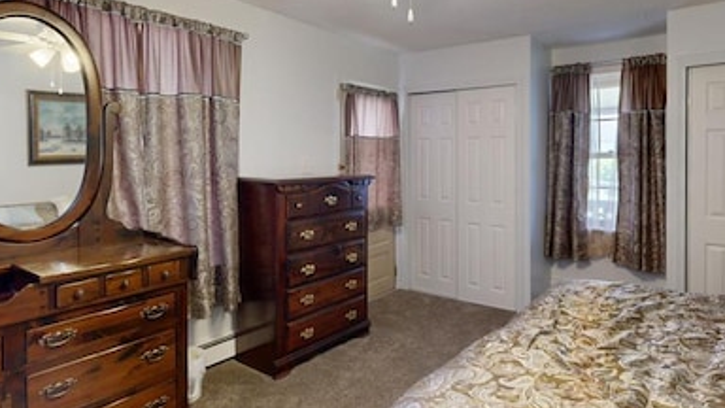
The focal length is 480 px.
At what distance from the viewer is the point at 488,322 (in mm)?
3828

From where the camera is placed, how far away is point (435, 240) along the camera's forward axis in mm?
4635

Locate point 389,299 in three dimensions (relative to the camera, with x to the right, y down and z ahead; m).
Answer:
(0.29, 0.91, 4.56)

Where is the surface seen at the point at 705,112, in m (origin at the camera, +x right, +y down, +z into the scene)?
(2.35, -0.63, 2.99)

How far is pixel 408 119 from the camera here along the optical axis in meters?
4.74

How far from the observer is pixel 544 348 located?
5.16 feet

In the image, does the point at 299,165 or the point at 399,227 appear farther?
the point at 399,227

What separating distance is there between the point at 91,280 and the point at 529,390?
1.73 meters

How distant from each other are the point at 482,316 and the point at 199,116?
105 inches

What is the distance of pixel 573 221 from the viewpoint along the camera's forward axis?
4.02 m

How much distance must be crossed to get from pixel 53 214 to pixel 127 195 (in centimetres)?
36

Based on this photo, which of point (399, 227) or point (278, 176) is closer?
point (278, 176)

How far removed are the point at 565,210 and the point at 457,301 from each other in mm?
1301

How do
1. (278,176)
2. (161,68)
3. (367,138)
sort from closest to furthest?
(161,68) → (278,176) → (367,138)

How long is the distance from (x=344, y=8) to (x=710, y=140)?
2668 mm

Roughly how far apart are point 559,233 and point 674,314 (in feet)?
7.28

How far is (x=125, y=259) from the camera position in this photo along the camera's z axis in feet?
7.15

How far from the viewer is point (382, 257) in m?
4.65

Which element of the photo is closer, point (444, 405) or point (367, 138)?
point (444, 405)

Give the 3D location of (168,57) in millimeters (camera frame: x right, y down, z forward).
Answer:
(-1069, -828, 2873)

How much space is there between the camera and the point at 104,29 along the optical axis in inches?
103

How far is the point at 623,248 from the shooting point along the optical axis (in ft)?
12.3

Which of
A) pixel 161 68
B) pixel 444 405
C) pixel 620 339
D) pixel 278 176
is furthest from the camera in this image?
pixel 278 176
